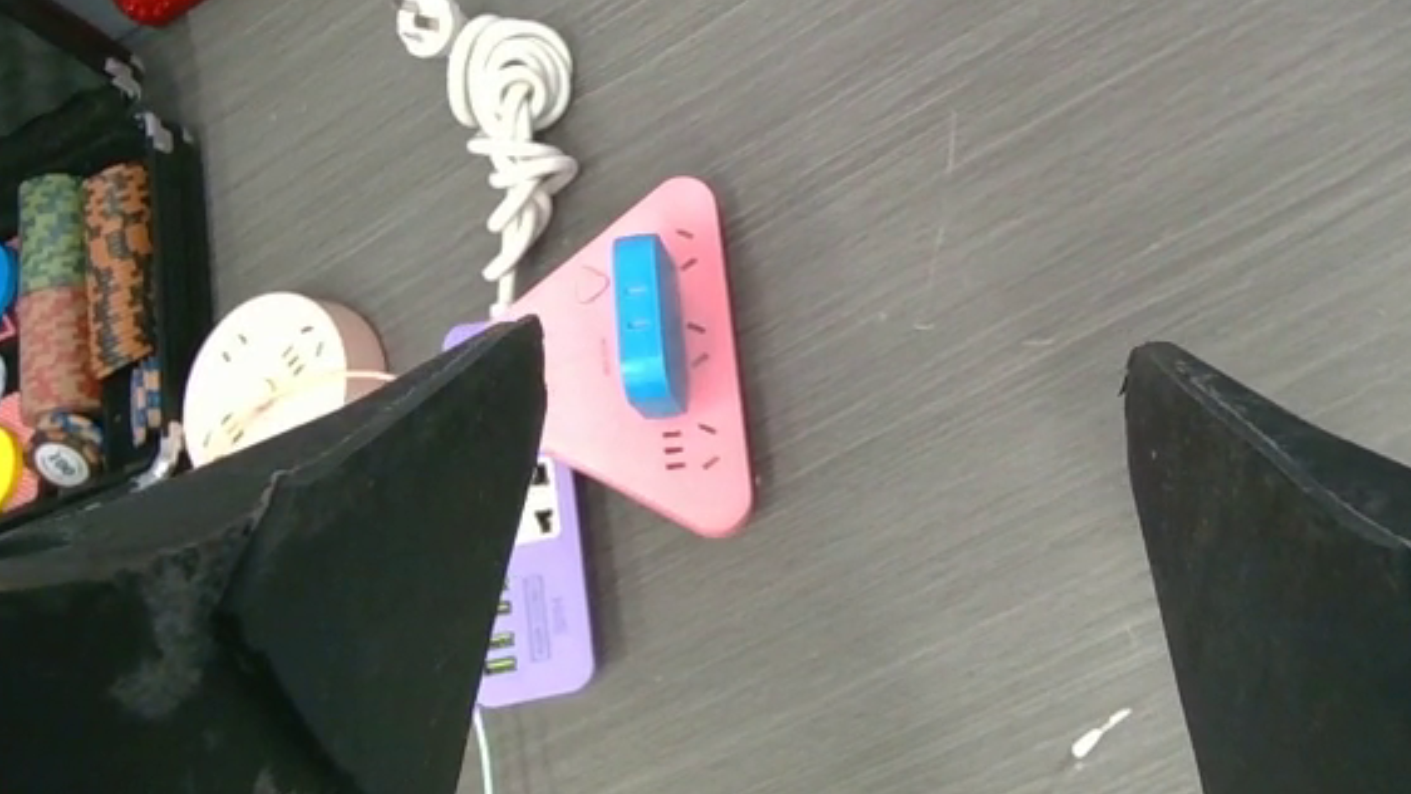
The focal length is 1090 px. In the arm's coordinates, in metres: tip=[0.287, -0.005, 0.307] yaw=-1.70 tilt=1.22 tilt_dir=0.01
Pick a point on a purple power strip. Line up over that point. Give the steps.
Purple power strip: pixel (538, 662)
Where the gripper would land: (1109, 507)
Error right in the image ≈ -0.223 m
Error up in the image ≈ -0.058 m
Image right, in the arm's axes = (cos(yaw), sin(yaw)) = (cos(-1.70), sin(-1.70)) = (-0.129, -0.992)
Image up, in the arm's axes = (-sin(yaw), cos(yaw)) = (0.992, -0.129)
Move = error right × image right + error up × image up = -0.223 × (-0.129, -0.992) + (-0.058) × (0.992, -0.129) = (-0.029, 0.229) m
New position = tip + move = (0.287, -0.005) + (-0.029, 0.229) = (0.258, 0.224) m
Length of the move = √((-0.029)² + 0.229²) = 0.231 m
Lined up before moving (within 0.02 m)? 0.231 ≥ 0.02, so no
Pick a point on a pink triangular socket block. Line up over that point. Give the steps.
Pink triangular socket block: pixel (671, 463)
Where the gripper would land: (1109, 507)
Error right in the image ≈ -0.166 m
Error up in the image ≈ 0.018 m
Image right, in the arm's axes = (cos(yaw), sin(yaw)) = (cos(-1.70), sin(-1.70)) = (-0.129, -0.992)
Image up, in the arm's axes = (-sin(yaw), cos(yaw)) = (0.992, -0.129)
Move = error right × image right + error up × image up = -0.166 × (-0.129, -0.992) + 0.018 × (0.992, -0.129) = (0.039, 0.162) m
New position = tip + move = (0.287, -0.005) + (0.039, 0.162) = (0.326, 0.157) m
Length of the move = √(0.039² + 0.162²) = 0.167 m
Lined up before moving (within 0.02 m)? 0.167 ≥ 0.02, so no
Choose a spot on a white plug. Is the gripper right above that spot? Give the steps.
White plug: pixel (428, 11)
Where the gripper would land: (1109, 507)
Error right in the image ≈ -0.302 m
Error up in the image ≈ 0.237 m
Image right, in the arm's axes = (cos(yaw), sin(yaw)) = (cos(-1.70), sin(-1.70)) = (-0.129, -0.992)
Image up, in the arm's axes = (-sin(yaw), cos(yaw)) = (0.992, -0.129)
Move = error right × image right + error up × image up = -0.302 × (-0.129, -0.992) + 0.237 × (0.992, -0.129) = (0.274, 0.269) m
New position = tip + move = (0.287, -0.005) + (0.274, 0.269) = (0.561, 0.264) m
Length of the move = √(0.274² + 0.269²) = 0.384 m
Lined up (within 0.02 m)? 0.384 ≥ 0.02, so no
